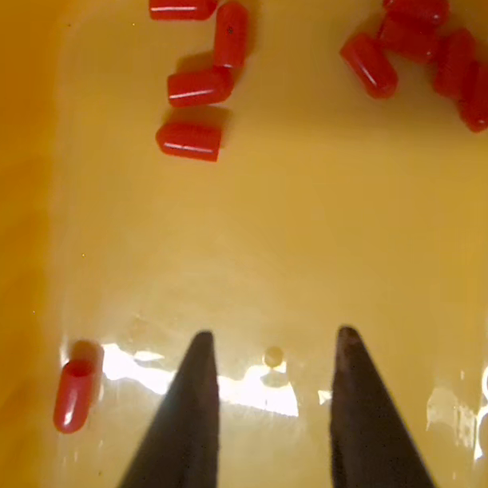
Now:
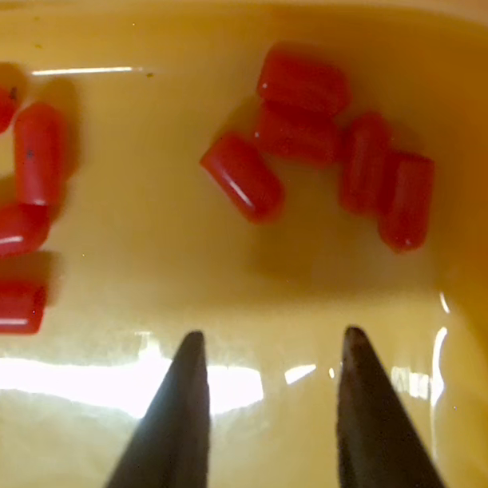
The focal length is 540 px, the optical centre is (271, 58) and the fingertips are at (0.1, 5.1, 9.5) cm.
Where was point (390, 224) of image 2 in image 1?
[470, 110]
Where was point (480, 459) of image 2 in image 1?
out of view
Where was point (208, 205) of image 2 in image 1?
[342, 83]
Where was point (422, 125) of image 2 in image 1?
out of view
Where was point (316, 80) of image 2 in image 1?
[425, 1]
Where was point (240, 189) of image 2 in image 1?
[366, 73]
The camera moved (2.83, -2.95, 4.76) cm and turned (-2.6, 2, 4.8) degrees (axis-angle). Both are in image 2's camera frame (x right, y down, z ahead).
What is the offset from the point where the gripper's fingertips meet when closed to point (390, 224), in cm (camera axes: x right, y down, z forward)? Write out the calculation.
Match in image 1: (470, 110)
Lens distortion: small
Without the rotation = (470, 110) rotated by (2.6, -2, -4.8) degrees = (451, 69)
Parallax in y = 69 - 224 = -155 px
Pixels from centre = 69 - 58 = 11 px
Depth = (focal length * move down - pixels from centre * move ahead) / parallax = (540 * (-2.95) - 11 * 4.76) / (-155) = (-1593 - 52.36) / (-155) = -1645.36 / (-155) = 10.6 cm
Right of the camera ≈ 2.4 cm
Down from the camera ≈ 3.1 cm
Offset = (right, down, depth) - fingertips = (2.4, 3.1, 10.6) - (0.1, 5.1, 9.5) = (2.3, -2.0, 1.1) cm
Between the fingers? no
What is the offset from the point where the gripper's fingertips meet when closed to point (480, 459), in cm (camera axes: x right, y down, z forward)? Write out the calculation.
Match in image 1: out of view, so can't triangulate
Depth ≈ 11.4 cm
Right of the camera ≈ 4.4 cm
Down from the camera ≈ 7.9 cm
Offset = (right, down, depth) - fingertips = (4.4, 7.9, 11.4) - (0.1, 5.1, 9.5) = (4.3, 2.8, 1.9) cm
Between the fingers? no
